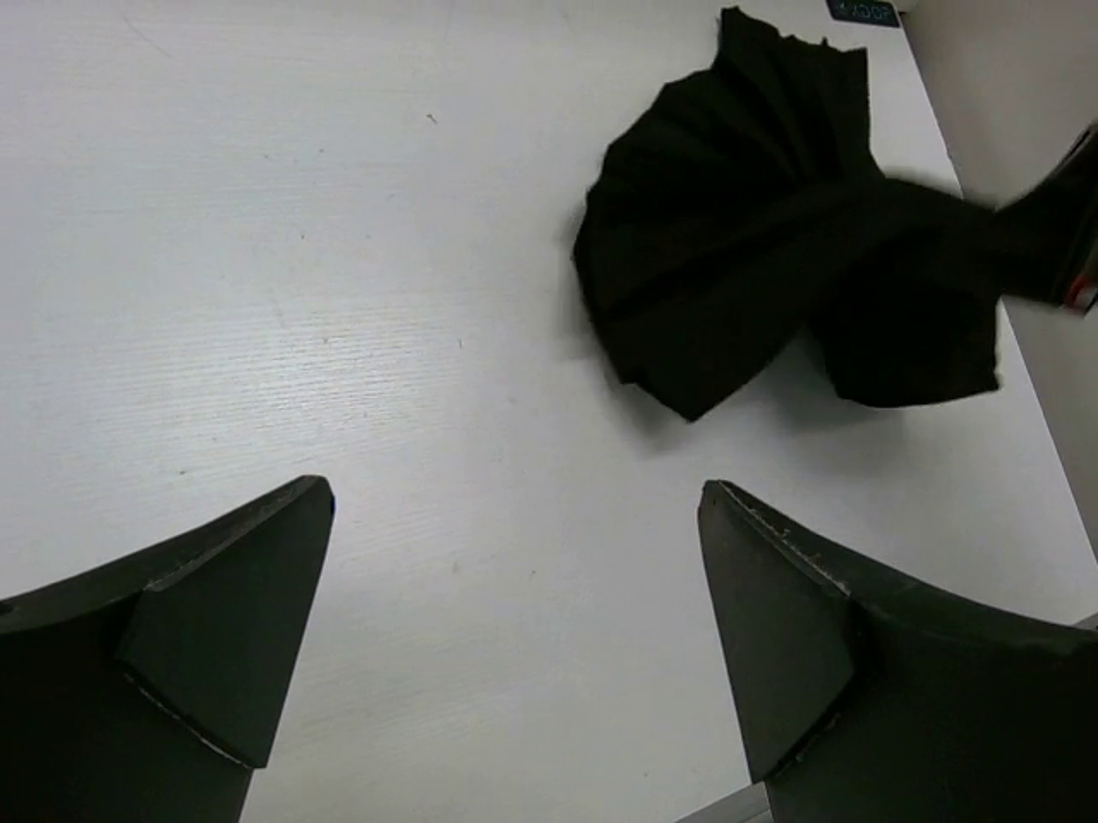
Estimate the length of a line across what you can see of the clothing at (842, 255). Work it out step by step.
Physical size: about 27.4 cm
Edge pixels: (599, 178), (997, 304)
Size in the image = sqrt((997 - 599)^2 + (304 - 178)^2) = 417 px
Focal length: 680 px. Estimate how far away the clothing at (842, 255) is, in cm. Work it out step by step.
Distance from the camera = focal length * physical size / size in the image = 680 * 27.4 / 417 = 44.7 cm
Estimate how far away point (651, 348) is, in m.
0.465
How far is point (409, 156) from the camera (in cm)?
47.8
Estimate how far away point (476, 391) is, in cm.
46.0
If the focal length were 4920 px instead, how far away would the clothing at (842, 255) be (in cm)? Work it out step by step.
Distance from the camera = focal length * physical size / size in the image = 4920 * 27.4 / 417 = 323.3 cm
